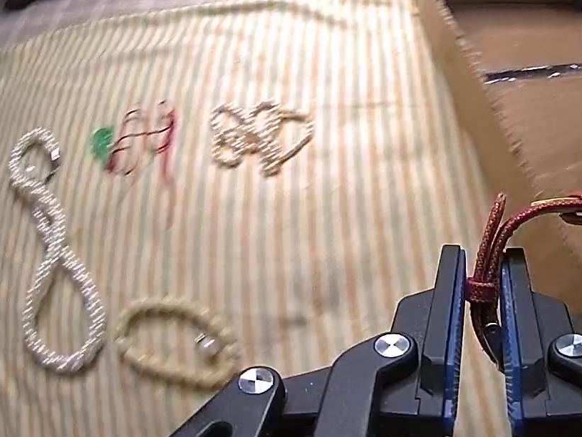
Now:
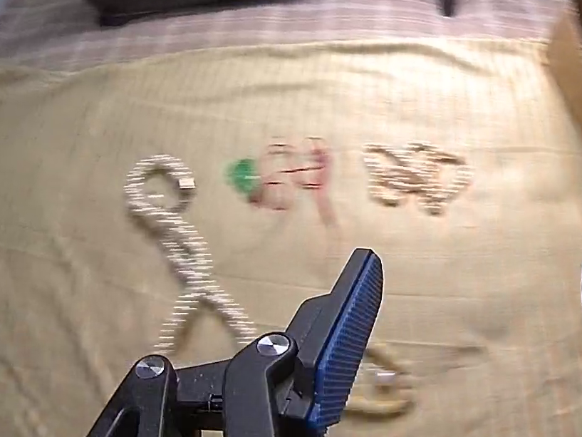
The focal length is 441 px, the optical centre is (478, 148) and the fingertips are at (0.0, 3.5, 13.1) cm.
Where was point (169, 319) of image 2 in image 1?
[32, 285]
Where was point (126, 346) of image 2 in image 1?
[3, 313]
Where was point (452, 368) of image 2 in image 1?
[277, 341]
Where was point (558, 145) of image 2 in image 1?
[418, 98]
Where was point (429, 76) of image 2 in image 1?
[287, 33]
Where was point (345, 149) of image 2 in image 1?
[194, 112]
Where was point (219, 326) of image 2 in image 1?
[73, 291]
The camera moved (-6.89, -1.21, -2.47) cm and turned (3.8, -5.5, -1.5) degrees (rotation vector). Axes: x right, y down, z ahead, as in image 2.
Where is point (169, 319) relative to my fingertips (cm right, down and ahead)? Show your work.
Same point in image 1: (32, 285)
Lens distortion: too large to triangulate
Depth by eye ≈ 18.4 cm
Right of the camera ≈ -17.0 cm
Down from the camera ≈ 9.4 cm
Offset = (right, down, depth) − fingertips = (-17.0, 9.4, 18.4) − (0.0, 3.5, 13.1) = (-17.0, 5.9, 5.3) cm
Between the fingers? no
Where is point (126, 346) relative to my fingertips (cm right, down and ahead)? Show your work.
Same point in image 1: (3, 313)
Lens distortion: too large to triangulate
Depth by eye ≈ 16.5 cm
Right of the camera ≈ -19.4 cm
Down from the camera ≈ 10.9 cm
Offset = (right, down, depth) − fingertips = (-19.4, 10.9, 16.5) − (0.0, 3.5, 13.1) = (-19.4, 7.4, 3.4) cm
Between the fingers? no
